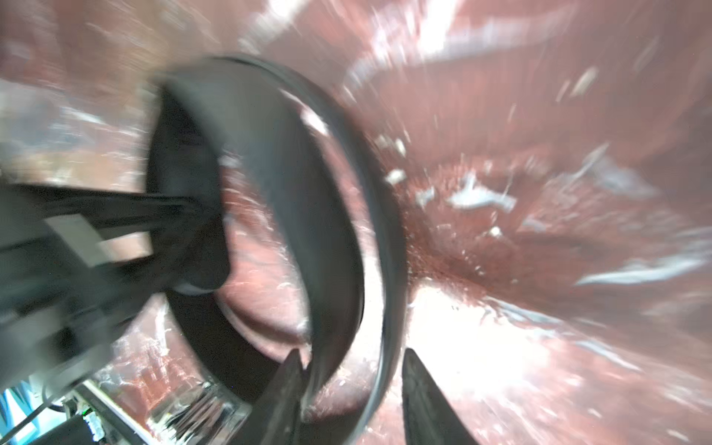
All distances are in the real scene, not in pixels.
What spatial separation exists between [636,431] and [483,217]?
9.8 centimetres

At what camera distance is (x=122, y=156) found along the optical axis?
0.237 metres

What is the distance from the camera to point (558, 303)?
4.10 inches

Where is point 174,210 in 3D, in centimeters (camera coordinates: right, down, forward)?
(-10.9, -0.5, 15.5)

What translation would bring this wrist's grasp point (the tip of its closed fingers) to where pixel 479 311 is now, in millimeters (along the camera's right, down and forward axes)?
(61, -10, 23)

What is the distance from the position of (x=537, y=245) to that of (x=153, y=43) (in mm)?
281

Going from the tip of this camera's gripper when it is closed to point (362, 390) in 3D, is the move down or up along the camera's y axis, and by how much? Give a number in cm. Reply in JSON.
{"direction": "down", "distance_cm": 4.8}

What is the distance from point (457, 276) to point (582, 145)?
6.8cm

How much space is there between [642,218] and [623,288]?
2.5 centimetres

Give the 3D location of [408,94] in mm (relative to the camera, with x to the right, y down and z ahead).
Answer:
(28, -55, 117)

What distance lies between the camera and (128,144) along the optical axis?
229 millimetres

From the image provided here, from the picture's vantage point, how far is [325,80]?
0.442 feet

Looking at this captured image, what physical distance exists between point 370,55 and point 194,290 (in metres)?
0.153

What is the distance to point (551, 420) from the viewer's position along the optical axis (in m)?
0.112

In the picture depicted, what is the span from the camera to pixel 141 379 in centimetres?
29.2

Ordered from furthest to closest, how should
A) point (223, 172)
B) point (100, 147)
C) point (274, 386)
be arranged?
point (100, 147)
point (223, 172)
point (274, 386)

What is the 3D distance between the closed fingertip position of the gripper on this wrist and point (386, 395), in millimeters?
73

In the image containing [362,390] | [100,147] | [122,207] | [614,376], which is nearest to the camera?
[614,376]

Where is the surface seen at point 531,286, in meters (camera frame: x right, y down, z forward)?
(0.078, 0.027, 0.108)

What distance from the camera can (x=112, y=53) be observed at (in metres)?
0.218

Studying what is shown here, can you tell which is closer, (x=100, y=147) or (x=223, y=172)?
(x=223, y=172)

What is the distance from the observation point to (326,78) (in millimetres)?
134

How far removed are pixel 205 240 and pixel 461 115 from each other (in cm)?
16.2

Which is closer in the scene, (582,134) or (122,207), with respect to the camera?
(582,134)

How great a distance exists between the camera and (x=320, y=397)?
0.171m

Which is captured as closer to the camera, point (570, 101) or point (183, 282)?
point (570, 101)

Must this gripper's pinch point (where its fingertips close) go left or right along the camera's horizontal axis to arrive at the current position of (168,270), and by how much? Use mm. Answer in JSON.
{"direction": "left", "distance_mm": 93}
